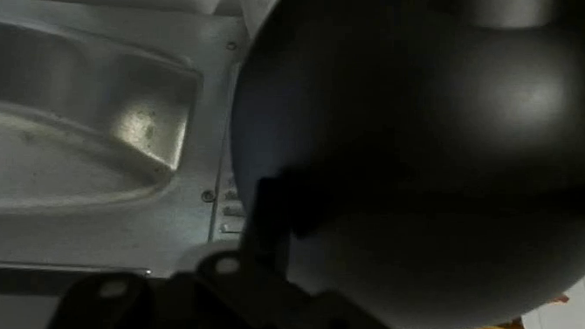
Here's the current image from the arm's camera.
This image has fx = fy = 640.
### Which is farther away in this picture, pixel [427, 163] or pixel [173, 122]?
It would be pixel [173, 122].

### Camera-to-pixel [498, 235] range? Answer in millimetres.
Somewhere near 144 mm.

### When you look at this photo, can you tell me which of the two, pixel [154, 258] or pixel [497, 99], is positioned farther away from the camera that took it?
The more distant is pixel [154, 258].

